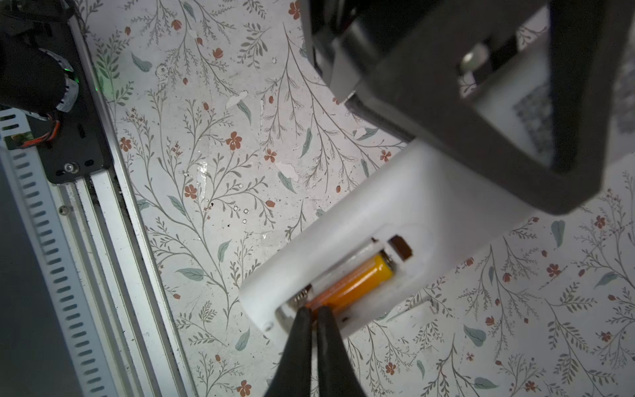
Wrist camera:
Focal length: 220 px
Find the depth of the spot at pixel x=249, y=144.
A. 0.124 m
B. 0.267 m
B
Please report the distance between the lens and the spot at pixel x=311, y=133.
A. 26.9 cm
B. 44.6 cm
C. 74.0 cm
A
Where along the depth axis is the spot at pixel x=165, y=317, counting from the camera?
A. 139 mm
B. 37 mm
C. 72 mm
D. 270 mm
D
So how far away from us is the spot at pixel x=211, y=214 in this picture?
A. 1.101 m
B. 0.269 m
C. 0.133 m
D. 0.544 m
B
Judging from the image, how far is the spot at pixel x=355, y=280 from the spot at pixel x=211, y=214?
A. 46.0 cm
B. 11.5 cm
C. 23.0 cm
C
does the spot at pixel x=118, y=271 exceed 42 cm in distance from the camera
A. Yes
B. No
B
